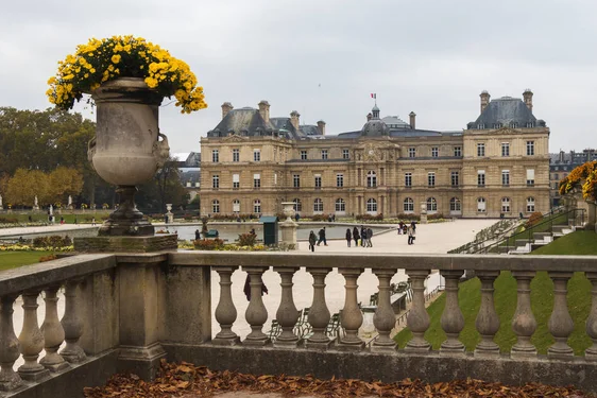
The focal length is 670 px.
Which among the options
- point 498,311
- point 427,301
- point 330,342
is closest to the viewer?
point 330,342

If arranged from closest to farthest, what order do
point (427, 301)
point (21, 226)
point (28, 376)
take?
1. point (28, 376)
2. point (427, 301)
3. point (21, 226)

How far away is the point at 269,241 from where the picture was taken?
1359 inches

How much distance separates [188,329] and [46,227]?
55233 millimetres

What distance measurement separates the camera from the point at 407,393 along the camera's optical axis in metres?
4.90

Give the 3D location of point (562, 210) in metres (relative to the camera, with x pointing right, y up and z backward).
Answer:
(16.68, -0.74, -42.26)

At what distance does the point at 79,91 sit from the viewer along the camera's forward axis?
5677 mm

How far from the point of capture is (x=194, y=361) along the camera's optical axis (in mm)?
5577

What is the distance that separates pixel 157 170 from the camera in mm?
5968

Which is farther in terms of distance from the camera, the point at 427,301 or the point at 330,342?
the point at 427,301

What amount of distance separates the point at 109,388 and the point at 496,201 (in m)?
76.0

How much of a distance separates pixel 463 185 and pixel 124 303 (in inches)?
2992

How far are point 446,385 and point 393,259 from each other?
102cm

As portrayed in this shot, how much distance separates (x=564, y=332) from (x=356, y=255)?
1.62m

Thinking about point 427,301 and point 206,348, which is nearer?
point 206,348

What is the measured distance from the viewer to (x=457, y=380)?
4980 millimetres

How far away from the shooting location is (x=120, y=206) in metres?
5.76

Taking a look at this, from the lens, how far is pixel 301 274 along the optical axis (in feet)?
80.2

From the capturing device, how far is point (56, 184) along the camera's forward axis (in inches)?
3131

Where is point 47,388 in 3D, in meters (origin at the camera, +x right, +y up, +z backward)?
(-1.69, -1.28, -4.52)

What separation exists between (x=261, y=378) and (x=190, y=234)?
152ft

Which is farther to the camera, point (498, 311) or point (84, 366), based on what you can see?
point (498, 311)

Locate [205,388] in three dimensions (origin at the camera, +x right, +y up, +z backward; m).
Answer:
(-0.72, -1.47, -5.19)
